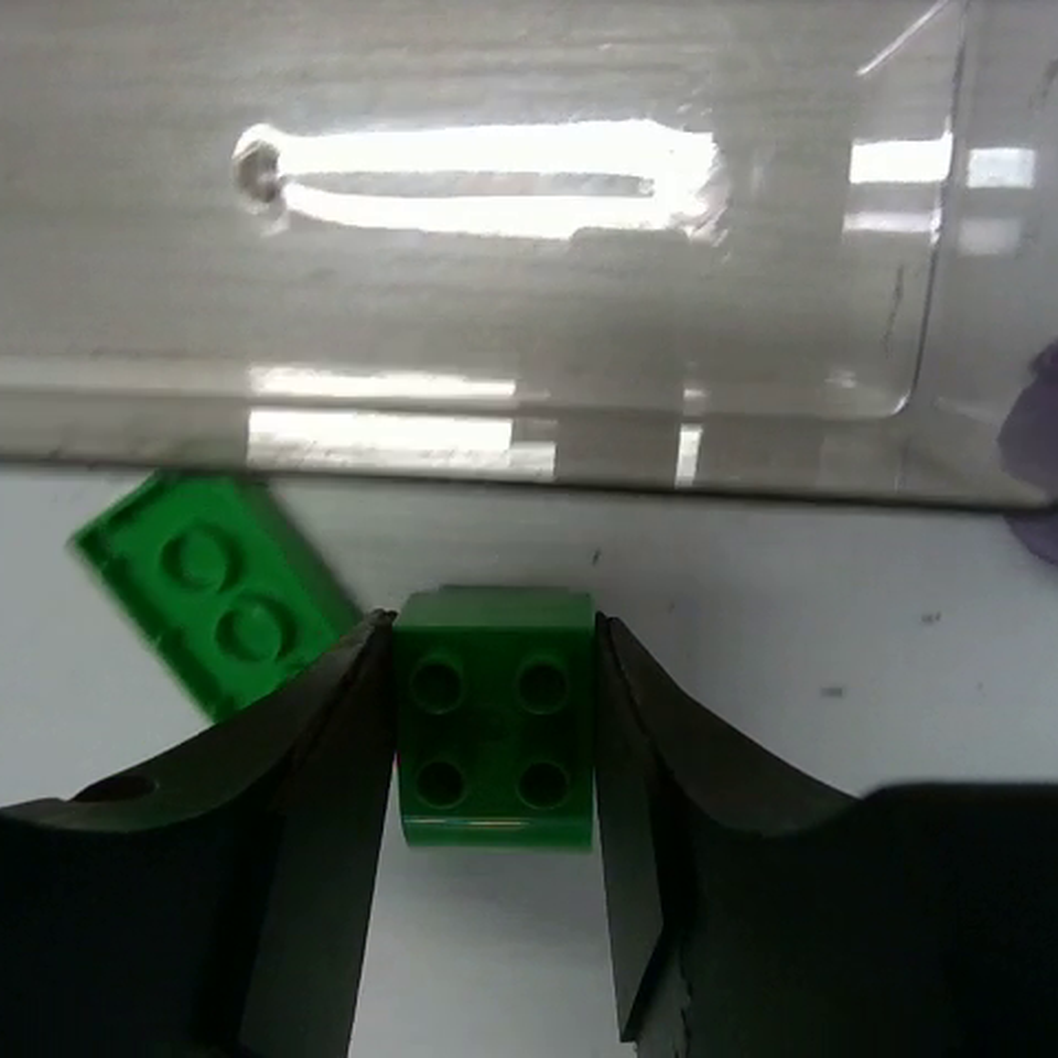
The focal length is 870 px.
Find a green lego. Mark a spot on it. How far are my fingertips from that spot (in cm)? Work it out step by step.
Where the fingertips would meet: pixel (497, 637), depth ~ 14.9 cm
Green lego: pixel (203, 560), depth ~ 15.5 cm
Ahead = object depth - fingertip depth = 15.5 - 14.9 = 0.6 cm
Right of the fingertips ~ -5.3 cm
Down from the fingertips ~ -1.3 cm
Distance = sqrt(ahead**2 + right**2 + down**2) = sqrt(0.6**2 + (-5.3)**2 + (-1.3)**2) = 5.5 cm
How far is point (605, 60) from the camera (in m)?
0.136
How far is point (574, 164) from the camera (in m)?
0.141
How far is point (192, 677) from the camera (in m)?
0.160
